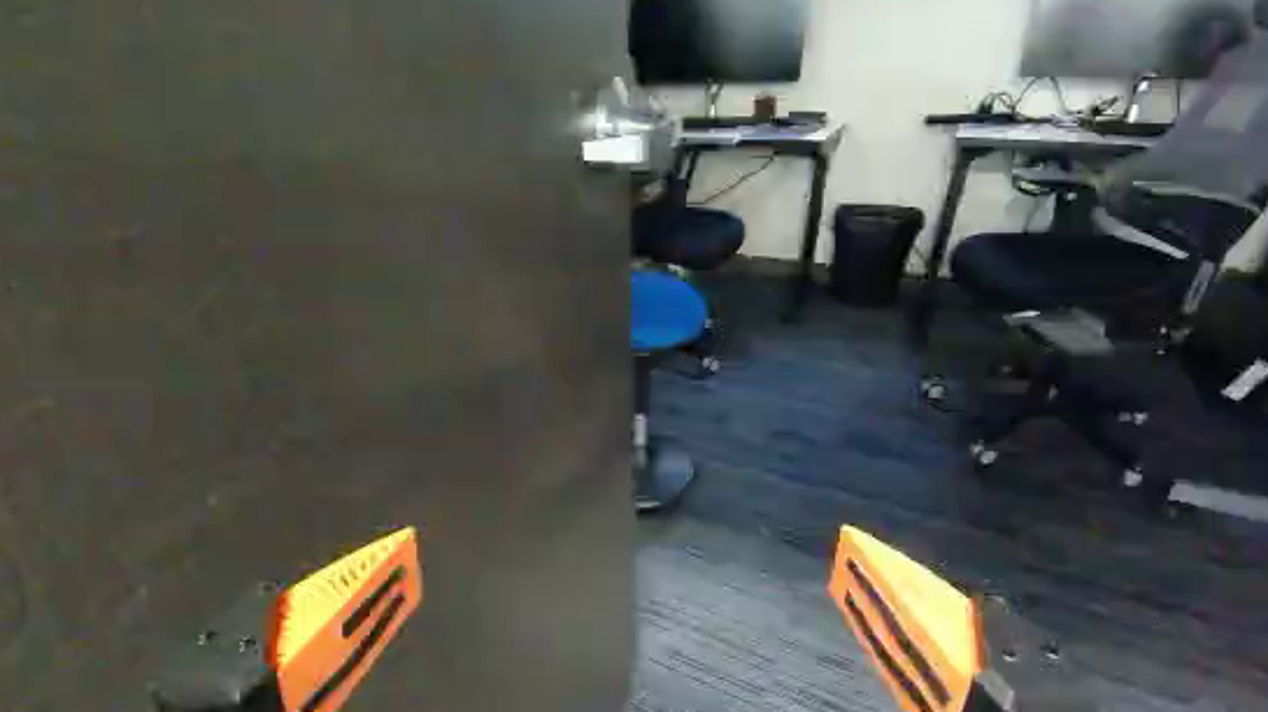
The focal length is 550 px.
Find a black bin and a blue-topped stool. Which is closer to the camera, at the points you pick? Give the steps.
Black bin: pixel (875, 231), depth ≈ 244.7 cm
Blue-topped stool: pixel (668, 310), depth ≈ 126.9 cm
Comparison: 126.9 < 244.7
Closer: blue-topped stool
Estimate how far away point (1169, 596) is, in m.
1.209
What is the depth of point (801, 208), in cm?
278.4
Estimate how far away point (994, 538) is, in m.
1.379
